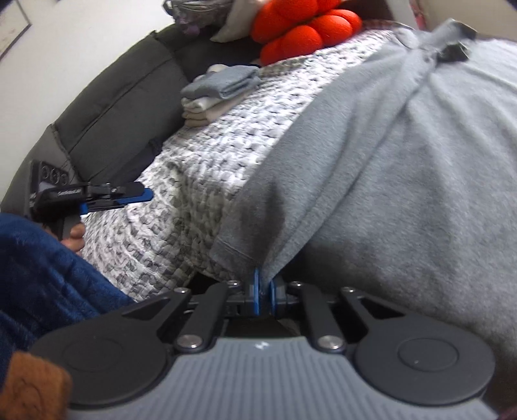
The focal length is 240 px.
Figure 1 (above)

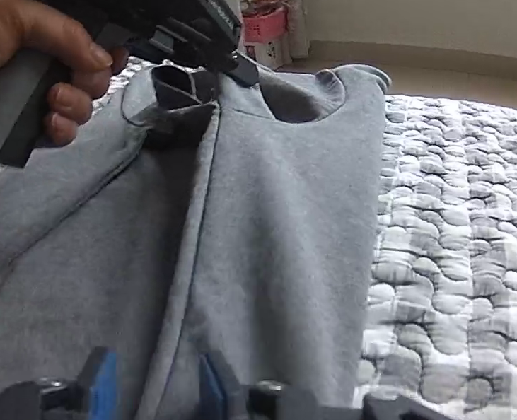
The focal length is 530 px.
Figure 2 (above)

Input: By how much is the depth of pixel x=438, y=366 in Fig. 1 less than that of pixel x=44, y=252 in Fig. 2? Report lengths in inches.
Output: 9.0
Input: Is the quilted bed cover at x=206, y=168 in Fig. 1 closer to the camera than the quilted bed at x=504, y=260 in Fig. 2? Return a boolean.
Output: False
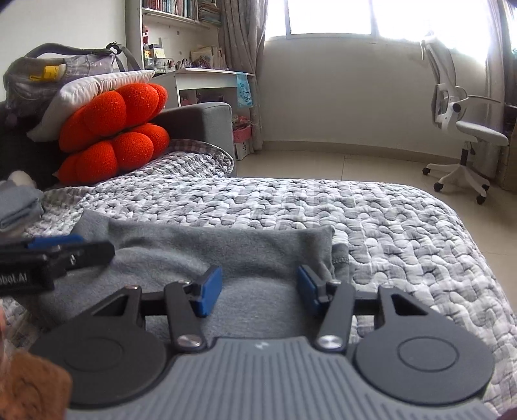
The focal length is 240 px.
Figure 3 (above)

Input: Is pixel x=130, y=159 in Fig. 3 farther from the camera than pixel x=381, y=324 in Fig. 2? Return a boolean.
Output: True
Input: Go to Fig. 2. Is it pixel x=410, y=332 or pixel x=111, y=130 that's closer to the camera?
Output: pixel x=410, y=332
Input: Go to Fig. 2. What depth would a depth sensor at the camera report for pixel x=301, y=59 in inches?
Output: 91.3
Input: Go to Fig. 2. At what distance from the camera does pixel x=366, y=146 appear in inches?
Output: 13.5
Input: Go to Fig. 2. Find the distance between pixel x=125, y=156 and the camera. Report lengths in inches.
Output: 14.1
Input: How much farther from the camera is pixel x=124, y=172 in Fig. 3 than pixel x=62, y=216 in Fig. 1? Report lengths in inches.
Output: 12.4
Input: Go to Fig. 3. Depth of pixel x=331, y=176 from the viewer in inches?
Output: 59.9
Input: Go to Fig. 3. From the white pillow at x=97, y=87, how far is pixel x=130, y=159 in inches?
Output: 10.3
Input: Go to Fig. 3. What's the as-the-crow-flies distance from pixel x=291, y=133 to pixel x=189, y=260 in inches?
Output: 83.0
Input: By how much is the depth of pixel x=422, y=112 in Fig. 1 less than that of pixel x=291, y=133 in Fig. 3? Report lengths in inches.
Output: 76.1
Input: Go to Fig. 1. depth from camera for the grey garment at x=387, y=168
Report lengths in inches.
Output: 5.4
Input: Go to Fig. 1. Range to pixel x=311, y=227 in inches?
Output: 4.9
